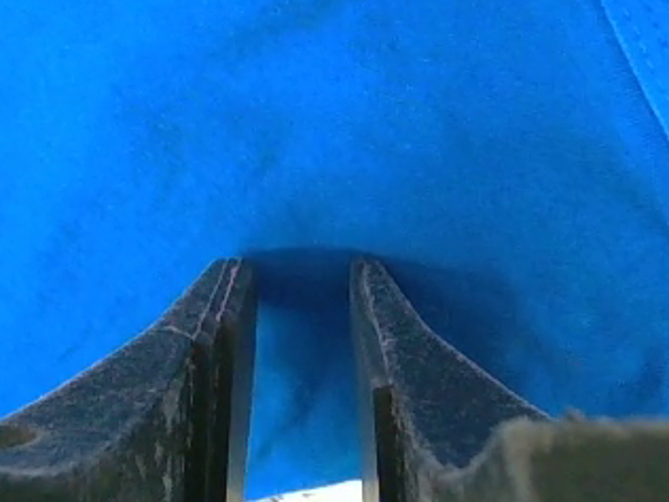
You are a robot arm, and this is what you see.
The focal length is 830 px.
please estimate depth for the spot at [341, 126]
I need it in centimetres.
About 13.9 centimetres
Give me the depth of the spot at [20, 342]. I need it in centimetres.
About 17.4 centimetres
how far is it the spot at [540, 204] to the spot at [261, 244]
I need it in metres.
About 0.050 metres
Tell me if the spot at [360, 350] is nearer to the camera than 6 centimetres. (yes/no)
No
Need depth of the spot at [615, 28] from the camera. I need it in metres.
About 0.120 metres
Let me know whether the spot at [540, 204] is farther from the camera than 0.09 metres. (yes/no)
Yes
